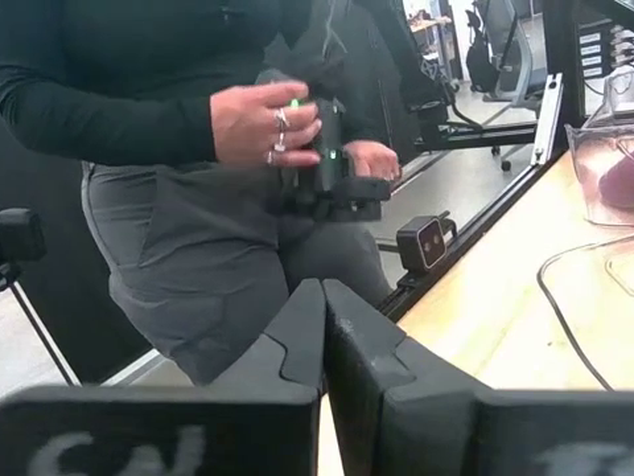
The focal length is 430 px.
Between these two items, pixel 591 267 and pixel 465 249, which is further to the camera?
pixel 465 249

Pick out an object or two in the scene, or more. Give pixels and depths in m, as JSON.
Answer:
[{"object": "person", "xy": [188, 158], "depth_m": 0.450}]

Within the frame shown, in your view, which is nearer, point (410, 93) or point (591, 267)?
point (591, 267)

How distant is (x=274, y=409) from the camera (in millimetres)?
34

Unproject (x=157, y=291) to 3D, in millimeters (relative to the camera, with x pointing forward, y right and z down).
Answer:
(567, -217, 73)

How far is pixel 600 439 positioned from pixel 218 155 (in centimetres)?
44.5

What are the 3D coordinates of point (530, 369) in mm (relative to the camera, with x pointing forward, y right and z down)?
(325, 155, 96)

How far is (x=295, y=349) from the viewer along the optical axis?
0.228ft

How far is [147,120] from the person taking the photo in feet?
1.422

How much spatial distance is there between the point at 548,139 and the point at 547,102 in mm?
63

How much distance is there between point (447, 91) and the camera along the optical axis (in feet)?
3.021

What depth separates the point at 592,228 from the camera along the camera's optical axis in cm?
48.6

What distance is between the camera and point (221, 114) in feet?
1.436

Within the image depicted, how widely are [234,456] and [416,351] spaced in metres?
0.043

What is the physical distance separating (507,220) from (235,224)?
350mm

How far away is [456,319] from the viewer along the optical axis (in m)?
0.407

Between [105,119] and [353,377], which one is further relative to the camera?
[105,119]

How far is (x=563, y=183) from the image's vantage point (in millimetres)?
613
